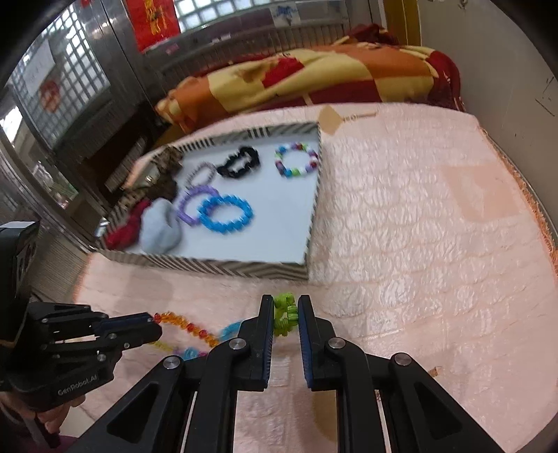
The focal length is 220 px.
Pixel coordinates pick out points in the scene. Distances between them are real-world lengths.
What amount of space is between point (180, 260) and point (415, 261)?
0.724 feet

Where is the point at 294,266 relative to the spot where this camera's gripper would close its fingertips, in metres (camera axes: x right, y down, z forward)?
(0.009, -0.022, 0.030)

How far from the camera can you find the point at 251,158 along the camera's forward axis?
28.0 centimetres

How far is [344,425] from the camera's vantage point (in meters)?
0.043

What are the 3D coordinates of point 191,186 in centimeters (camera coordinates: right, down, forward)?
(-13.5, -9.1, 29.5)

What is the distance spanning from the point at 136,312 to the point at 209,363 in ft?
0.691

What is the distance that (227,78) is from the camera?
31.6 centimetres

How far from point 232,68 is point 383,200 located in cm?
46.3

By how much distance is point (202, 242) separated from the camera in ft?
0.775

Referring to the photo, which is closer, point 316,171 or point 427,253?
point 427,253

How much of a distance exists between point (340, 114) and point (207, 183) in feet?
0.814

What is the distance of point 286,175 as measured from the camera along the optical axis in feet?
0.850

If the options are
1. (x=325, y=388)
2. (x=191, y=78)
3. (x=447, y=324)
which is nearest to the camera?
(x=325, y=388)

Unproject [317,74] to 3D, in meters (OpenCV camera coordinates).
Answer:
(0.064, -0.301, 0.282)

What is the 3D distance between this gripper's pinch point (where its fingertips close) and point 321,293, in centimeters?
6.0

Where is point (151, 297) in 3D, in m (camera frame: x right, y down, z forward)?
(-0.152, 0.060, 0.215)

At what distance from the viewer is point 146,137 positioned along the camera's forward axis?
58.2cm

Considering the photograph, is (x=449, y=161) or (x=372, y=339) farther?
(x=449, y=161)

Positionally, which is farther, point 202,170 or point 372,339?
point 202,170

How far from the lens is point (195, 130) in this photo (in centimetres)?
38.8

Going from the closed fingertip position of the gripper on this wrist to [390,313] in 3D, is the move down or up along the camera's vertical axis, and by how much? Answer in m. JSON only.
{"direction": "down", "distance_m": 0.019}

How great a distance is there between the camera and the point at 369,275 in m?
0.176

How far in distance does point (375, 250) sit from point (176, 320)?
7.84 inches

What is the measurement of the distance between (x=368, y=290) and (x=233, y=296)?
4.79 inches

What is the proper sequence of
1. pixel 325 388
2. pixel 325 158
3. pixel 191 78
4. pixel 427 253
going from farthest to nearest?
pixel 191 78, pixel 325 158, pixel 427 253, pixel 325 388

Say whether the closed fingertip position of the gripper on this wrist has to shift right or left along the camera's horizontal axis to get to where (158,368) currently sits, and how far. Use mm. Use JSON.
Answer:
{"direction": "left", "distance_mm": 45}

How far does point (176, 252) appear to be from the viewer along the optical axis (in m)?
0.238
